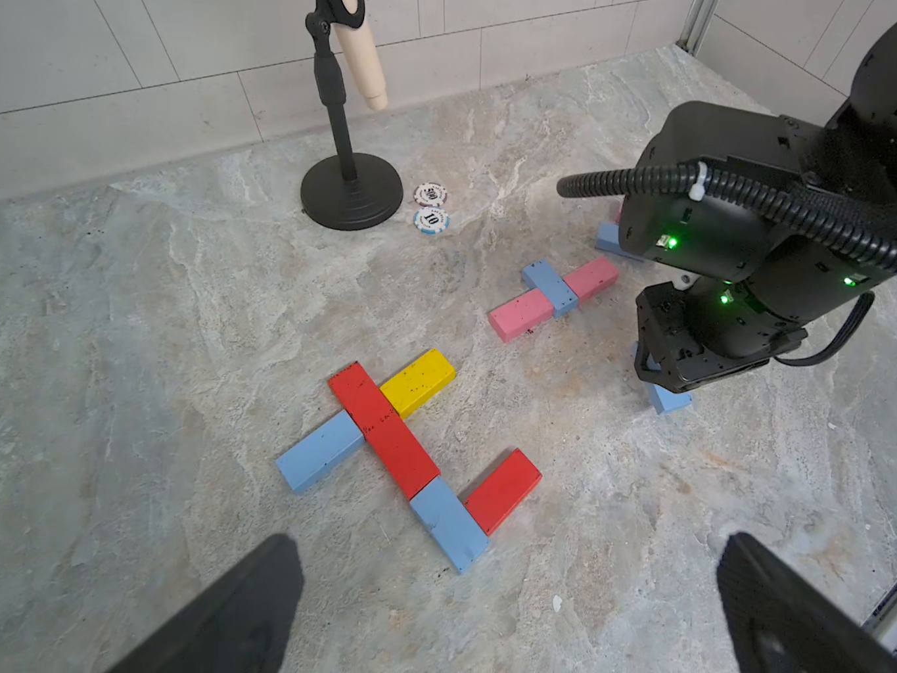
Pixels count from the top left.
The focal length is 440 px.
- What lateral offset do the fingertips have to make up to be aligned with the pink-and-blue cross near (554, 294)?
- Looks like 4.4 cm right.
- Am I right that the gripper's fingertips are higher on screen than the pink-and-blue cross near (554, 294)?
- No.
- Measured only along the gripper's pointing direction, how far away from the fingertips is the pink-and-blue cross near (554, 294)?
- Around 34.1 cm to go.
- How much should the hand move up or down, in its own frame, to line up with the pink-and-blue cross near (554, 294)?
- Shift 11.4 cm down.
